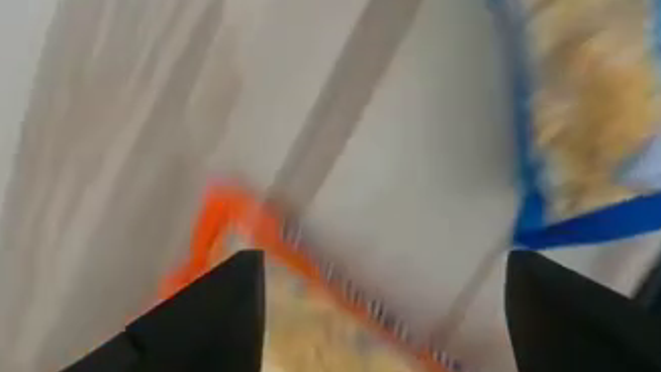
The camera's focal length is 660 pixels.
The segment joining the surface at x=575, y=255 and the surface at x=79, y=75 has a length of 7.9 inches.
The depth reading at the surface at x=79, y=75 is 9.4 inches.
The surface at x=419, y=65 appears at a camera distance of 9.6 inches.
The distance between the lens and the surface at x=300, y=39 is 9.5 inches.
